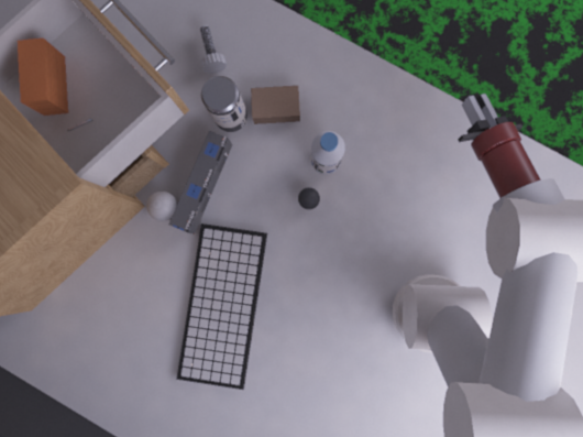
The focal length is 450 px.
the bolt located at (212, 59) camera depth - 34.1 in
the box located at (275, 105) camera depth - 34.1 in
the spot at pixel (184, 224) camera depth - 32.9 in
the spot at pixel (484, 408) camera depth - 18.5 in
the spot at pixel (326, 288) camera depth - 34.0 in
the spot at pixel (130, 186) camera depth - 32.8 in
